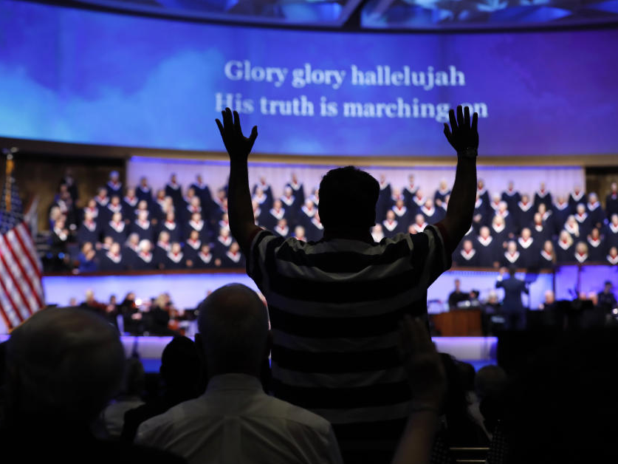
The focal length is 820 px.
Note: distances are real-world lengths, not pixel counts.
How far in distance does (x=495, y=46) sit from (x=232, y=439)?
677 inches

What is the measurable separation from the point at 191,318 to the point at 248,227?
8574mm

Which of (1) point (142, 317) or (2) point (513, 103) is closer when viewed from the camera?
(1) point (142, 317)

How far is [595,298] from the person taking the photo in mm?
11427

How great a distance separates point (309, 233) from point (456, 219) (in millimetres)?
12723

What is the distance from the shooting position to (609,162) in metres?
17.2

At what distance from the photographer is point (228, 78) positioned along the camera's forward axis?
55.7 feet

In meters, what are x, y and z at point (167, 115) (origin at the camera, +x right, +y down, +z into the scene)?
(-2.87, -2.37, 16.76)

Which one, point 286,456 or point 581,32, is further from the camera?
point 581,32

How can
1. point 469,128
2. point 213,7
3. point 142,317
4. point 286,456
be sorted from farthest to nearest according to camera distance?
point 213,7 → point 142,317 → point 469,128 → point 286,456

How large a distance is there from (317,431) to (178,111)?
15.7m

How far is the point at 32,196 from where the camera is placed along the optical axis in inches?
634

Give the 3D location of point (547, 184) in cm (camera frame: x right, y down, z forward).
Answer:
(514, -103, 1758)

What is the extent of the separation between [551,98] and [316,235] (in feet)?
21.5

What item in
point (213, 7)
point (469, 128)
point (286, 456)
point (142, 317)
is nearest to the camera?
point (286, 456)

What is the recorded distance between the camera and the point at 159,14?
55.7ft

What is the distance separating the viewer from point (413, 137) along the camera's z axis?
17516mm

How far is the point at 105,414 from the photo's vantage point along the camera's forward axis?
3.29 metres

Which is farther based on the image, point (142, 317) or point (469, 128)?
point (142, 317)

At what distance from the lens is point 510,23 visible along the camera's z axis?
56.6ft

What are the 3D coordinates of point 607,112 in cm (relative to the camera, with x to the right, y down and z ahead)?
(635, -254, 1733)

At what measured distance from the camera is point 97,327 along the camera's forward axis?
130cm

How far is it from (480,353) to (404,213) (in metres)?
5.63
